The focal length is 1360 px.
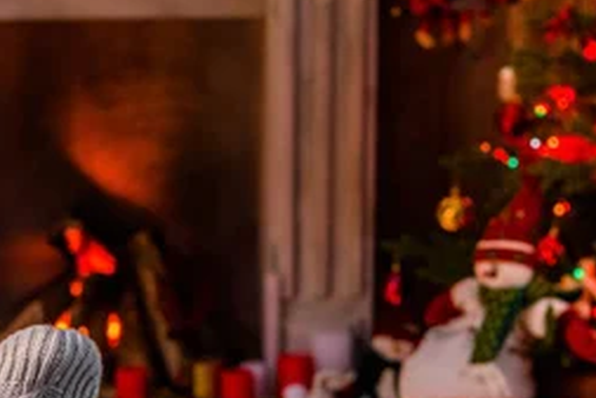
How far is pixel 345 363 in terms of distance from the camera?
10.1 feet

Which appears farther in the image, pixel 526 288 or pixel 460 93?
pixel 460 93

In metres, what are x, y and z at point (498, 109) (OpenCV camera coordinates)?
(0.43, -0.19, 2.97)

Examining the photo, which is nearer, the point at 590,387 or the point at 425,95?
the point at 590,387

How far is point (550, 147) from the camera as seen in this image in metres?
2.53

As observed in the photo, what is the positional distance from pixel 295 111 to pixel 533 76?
0.63 m

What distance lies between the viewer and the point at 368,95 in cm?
304

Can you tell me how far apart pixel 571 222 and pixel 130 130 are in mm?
1099

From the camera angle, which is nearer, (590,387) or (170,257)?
(590,387)

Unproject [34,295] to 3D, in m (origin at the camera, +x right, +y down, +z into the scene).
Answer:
(-0.62, 0.23, 3.15)

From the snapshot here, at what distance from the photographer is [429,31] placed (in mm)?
2926

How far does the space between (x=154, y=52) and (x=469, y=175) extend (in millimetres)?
857

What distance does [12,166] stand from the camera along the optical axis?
126 inches

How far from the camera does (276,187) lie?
307cm

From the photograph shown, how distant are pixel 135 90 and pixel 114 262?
423 mm

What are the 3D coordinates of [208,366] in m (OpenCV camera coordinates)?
(-0.20, 0.38, 3.06)

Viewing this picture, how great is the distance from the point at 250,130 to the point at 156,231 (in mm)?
327

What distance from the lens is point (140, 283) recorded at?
10.3ft

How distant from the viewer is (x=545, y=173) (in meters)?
2.46

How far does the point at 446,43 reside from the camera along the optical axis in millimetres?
3015

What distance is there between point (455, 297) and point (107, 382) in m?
1.00
